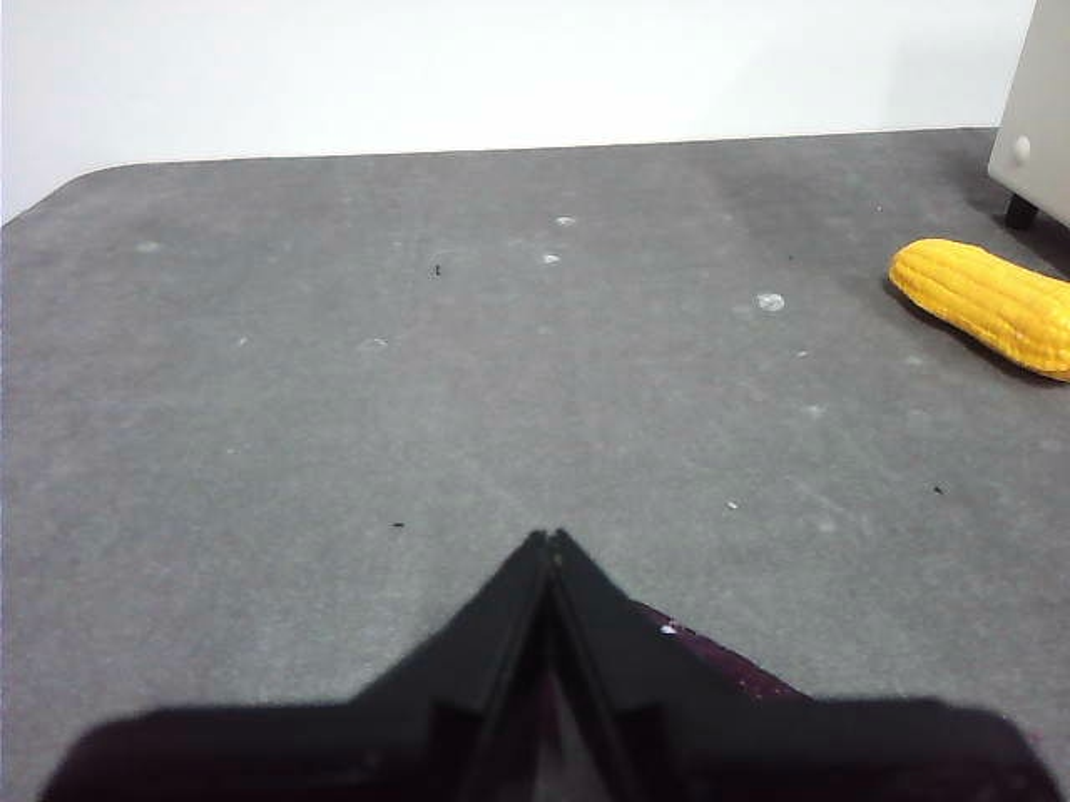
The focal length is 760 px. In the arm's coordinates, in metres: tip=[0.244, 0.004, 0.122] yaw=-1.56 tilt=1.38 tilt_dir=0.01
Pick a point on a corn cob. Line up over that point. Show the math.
Corn cob: at (1012, 308)
Going straight down, the gripper lands: below the picture
Offset right in the picture ~ 0.223 m
Offset up in the picture ~ 0.251 m
Picture right, in the arm's axes = (cos(yaw), sin(yaw)) = (cos(-1.56), sin(-1.56)) = (0.011, -1.000)
Picture up, in the arm's axes = (-sin(yaw), cos(yaw)) = (1.000, 0.011)
Move = offset right * picture right + offset up * picture up = 0.223 * (0.011, -1.000) + 0.251 * (1.000, 0.011) = (0.253, -0.220) m
Goal = tip + move = (0.244, 0.004) + (0.253, -0.220) = (0.497, -0.216) m
Distance to move = sqrt(0.253**2 + (-0.220)**2) = 0.335 m
Lined up before the move (within 0.02 m)? 0.335 >= 0.02, so no
